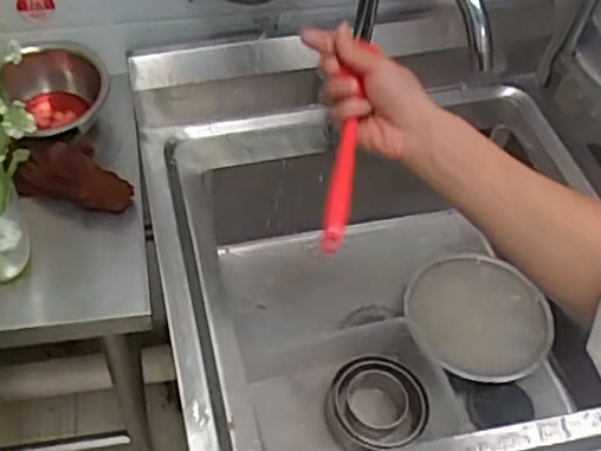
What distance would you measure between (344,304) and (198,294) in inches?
11.14

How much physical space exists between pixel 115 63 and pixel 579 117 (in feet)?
2.227

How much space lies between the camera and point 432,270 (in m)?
1.006

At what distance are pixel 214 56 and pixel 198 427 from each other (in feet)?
1.513

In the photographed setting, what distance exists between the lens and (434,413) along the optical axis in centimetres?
98.6

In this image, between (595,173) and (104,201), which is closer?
(104,201)

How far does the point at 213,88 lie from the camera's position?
94.9 cm

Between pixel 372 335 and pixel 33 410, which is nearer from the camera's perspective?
pixel 372 335

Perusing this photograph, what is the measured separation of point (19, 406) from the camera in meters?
1.453

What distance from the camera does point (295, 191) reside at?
1.024m

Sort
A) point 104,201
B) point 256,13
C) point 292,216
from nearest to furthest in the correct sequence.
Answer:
point 104,201, point 256,13, point 292,216

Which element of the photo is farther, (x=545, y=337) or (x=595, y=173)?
(x=595, y=173)

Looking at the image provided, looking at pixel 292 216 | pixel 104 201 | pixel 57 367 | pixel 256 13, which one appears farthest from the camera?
pixel 57 367

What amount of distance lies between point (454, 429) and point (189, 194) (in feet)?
1.533

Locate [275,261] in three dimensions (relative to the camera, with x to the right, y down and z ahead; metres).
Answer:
(-0.040, 0.053, 1.077)

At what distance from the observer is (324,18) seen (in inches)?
39.90

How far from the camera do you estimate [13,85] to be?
35.76 inches

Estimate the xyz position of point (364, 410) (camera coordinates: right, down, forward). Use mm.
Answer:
(81, 240, 963)

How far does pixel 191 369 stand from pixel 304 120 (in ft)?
1.298

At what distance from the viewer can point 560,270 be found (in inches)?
21.17

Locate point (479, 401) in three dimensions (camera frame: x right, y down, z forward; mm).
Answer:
(230, 228, 979)

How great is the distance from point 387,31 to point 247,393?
1.690ft

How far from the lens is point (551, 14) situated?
100.2cm
